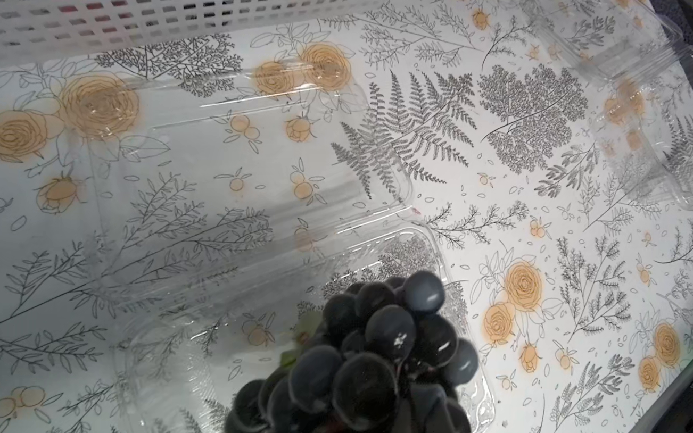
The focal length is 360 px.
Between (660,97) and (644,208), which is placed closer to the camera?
(644,208)

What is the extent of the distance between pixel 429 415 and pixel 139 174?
0.230 m

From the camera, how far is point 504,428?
0.260 m

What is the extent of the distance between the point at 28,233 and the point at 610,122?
495 millimetres

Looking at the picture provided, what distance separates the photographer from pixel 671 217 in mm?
348

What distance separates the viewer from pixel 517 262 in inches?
11.53

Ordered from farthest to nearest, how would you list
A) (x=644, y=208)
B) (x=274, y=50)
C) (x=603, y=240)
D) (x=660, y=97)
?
1. (x=660, y=97)
2. (x=644, y=208)
3. (x=603, y=240)
4. (x=274, y=50)

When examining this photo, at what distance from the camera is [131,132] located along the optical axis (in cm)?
25.5

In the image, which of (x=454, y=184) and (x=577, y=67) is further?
(x=577, y=67)

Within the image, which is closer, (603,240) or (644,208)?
(603,240)

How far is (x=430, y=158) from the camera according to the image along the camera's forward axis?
0.973 feet

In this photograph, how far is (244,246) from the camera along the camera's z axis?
25.3 cm

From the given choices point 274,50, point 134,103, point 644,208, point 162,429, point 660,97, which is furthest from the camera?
point 660,97

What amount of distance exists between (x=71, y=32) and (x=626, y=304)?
0.460 metres

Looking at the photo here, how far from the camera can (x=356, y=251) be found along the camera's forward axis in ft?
0.876

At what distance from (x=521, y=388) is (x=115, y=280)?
28.8cm

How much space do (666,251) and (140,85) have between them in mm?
500

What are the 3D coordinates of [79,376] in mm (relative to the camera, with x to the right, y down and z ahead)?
(-137, 79, 223)

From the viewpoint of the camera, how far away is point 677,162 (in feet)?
1.210

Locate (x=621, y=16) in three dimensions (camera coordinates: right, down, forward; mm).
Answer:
(357, -244, 401)

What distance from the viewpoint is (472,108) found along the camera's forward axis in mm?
317

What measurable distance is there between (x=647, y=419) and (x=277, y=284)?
1.157ft

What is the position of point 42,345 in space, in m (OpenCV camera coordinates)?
(-0.154, 0.063, 0.224)
